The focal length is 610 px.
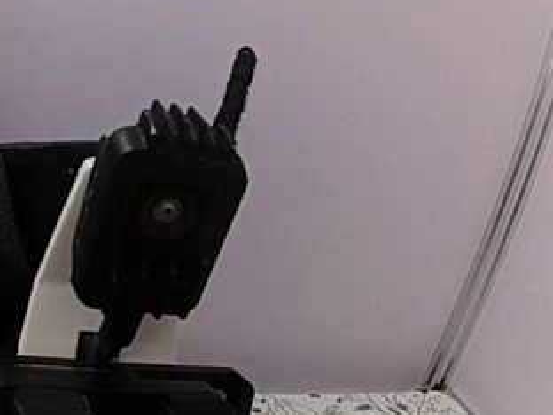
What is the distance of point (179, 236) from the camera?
14.9 centimetres

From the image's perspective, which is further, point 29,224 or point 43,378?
point 29,224

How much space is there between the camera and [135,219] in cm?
14.2

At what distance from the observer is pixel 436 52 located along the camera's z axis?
0.737 metres

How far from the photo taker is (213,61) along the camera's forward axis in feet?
2.102

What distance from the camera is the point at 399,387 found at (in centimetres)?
93.6

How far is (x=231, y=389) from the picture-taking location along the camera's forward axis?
0.194m

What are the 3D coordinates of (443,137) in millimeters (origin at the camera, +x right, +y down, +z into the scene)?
(224, -94, 787)

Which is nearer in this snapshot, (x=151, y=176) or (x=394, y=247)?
(x=151, y=176)

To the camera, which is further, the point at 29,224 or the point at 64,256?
the point at 29,224

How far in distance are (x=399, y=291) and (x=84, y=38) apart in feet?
1.802

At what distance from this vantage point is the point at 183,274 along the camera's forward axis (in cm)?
15.4

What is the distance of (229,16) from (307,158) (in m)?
0.195

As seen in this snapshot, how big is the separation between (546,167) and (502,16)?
8.76 inches

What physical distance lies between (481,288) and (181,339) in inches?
17.91

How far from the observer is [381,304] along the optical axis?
2.788 ft

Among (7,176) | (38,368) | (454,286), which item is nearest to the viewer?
(38,368)

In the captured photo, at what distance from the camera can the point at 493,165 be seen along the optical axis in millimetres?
837

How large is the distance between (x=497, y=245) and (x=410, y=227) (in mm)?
155

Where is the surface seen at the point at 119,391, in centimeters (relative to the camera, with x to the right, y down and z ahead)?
(-4.3, 5.0, 15.7)

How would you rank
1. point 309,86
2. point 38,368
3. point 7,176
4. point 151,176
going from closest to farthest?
point 151,176
point 38,368
point 7,176
point 309,86

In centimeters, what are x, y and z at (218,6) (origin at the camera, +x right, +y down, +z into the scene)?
(-6.0, -21.5, 62.1)

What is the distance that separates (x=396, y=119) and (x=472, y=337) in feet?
1.232
